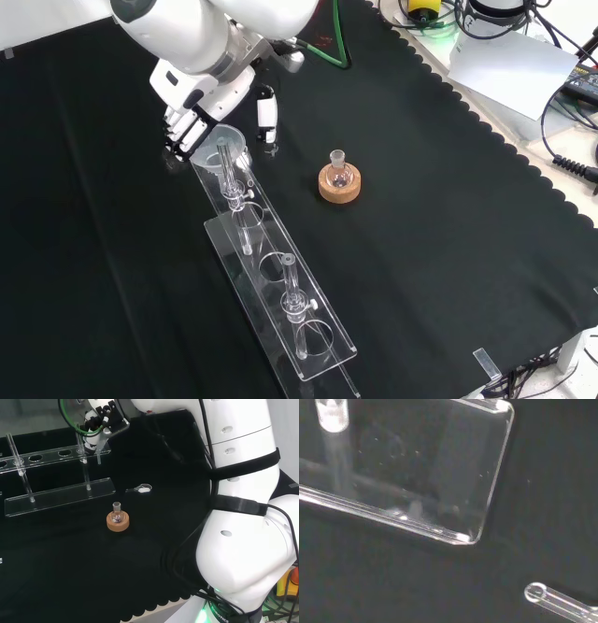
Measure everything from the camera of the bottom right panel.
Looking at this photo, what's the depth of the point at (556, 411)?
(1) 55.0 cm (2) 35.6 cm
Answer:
(2) 35.6 cm
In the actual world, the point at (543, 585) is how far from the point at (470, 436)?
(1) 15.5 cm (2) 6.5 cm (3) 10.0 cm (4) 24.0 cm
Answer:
(3) 10.0 cm
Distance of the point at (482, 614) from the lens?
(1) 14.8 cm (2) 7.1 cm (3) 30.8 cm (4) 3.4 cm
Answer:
(3) 30.8 cm
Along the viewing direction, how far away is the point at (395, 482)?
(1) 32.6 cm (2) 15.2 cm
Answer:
(1) 32.6 cm
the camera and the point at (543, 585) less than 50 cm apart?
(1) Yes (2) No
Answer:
(1) Yes
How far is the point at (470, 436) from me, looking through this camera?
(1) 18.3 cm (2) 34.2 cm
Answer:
(2) 34.2 cm
